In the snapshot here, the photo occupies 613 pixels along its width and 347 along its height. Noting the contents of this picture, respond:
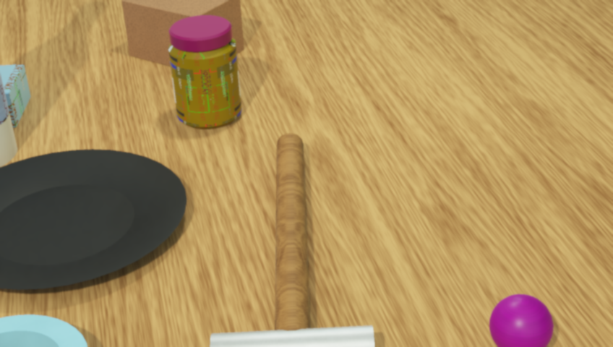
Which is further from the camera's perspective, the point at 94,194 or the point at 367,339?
the point at 94,194

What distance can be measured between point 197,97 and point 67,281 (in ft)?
0.89

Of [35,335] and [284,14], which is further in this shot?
[284,14]

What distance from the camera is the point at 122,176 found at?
0.91m

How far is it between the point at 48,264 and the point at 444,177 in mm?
348

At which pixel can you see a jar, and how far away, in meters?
(204, 71), 0.957 meters

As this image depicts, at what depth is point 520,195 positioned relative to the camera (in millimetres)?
864

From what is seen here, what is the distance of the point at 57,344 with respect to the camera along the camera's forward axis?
2.253 feet

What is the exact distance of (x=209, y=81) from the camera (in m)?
0.96

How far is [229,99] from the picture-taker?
983 mm

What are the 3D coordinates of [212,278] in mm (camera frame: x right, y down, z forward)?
(-73, 82, 783)

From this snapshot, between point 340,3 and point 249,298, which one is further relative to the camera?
point 340,3

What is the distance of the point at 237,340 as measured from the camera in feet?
2.22

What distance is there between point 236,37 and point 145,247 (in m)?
0.40

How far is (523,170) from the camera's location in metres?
0.90

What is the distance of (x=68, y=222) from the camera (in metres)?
0.85

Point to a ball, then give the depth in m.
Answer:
(521, 322), 0.663 m

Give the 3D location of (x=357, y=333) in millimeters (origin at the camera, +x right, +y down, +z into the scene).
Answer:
(34, 108, 677)

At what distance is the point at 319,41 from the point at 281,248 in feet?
1.48
